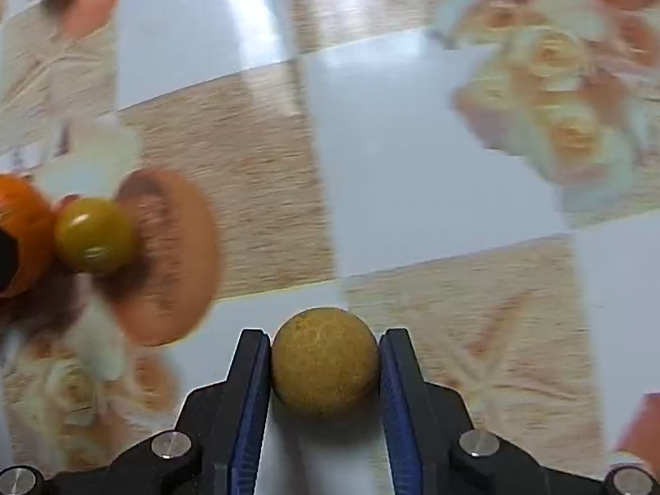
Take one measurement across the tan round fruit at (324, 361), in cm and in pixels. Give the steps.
Real span ≈ 2.5 cm
Endpoints: (324, 306), (324, 417)
Span in pixels = 417 − 306 = 111 px
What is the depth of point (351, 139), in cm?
14.0
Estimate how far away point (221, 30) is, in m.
0.155
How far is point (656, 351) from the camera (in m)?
0.112
